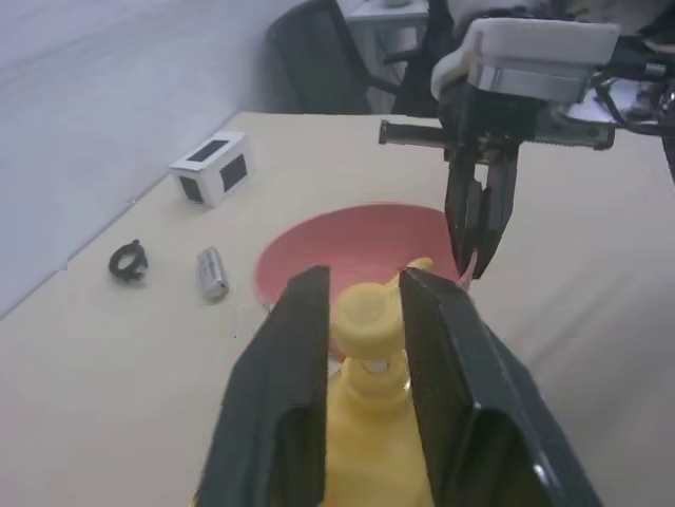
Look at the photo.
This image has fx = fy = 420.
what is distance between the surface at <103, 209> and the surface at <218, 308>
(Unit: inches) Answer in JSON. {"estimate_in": 13.0}
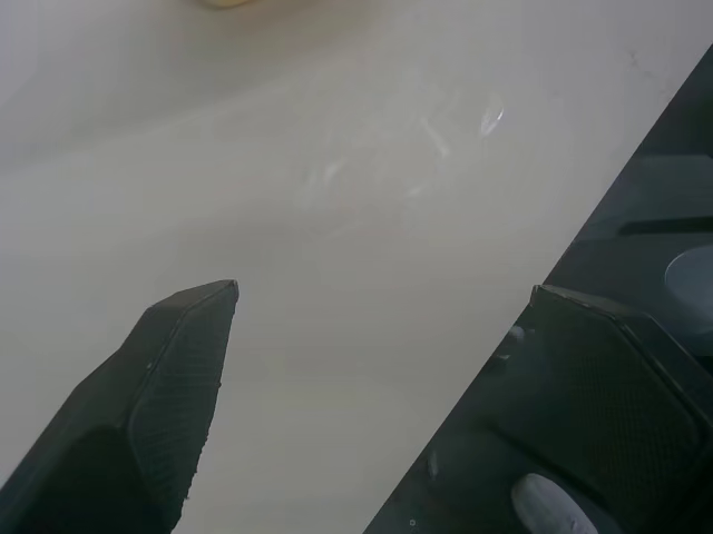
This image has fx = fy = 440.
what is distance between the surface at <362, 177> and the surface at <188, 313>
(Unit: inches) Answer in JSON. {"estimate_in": 6.4}
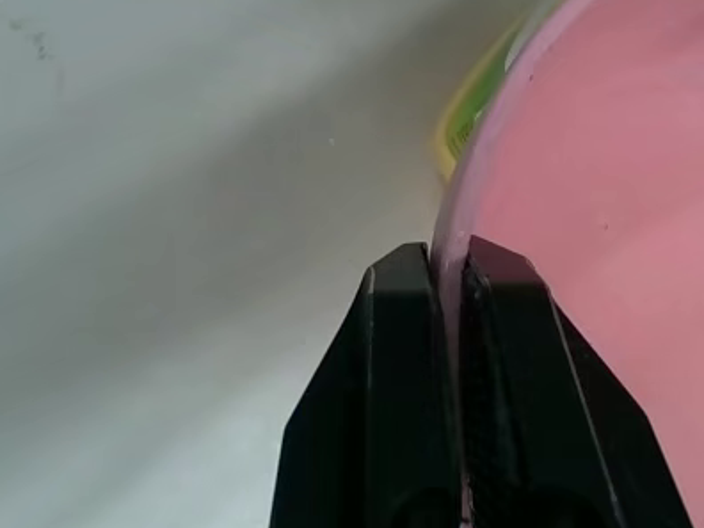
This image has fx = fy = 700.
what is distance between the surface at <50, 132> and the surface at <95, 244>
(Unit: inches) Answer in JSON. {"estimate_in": 1.8}
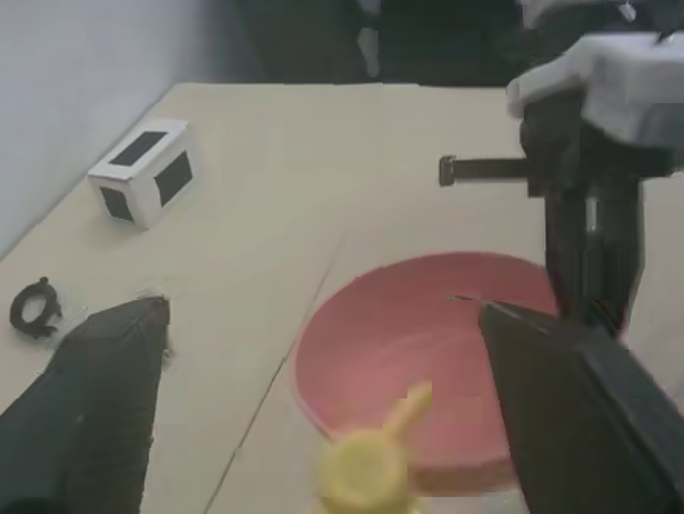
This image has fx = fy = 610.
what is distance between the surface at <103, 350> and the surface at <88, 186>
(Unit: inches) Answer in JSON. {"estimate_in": 28.7}
